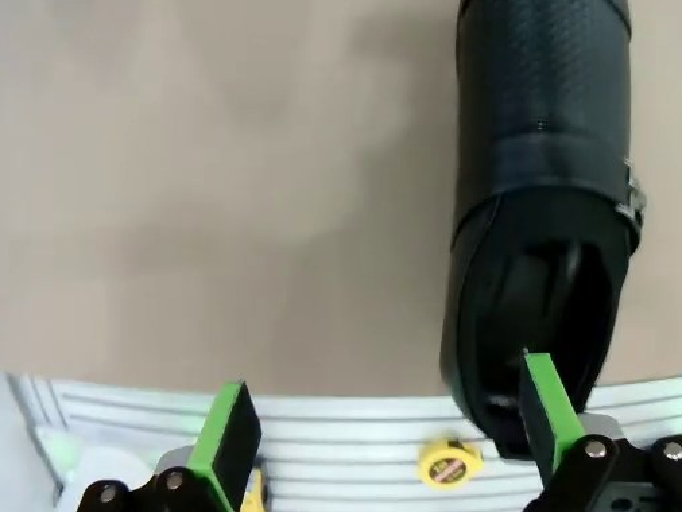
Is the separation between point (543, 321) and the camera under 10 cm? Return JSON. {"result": false}
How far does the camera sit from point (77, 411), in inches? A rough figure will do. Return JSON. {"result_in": 20}
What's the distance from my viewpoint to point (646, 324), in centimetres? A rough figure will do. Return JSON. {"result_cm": 26}
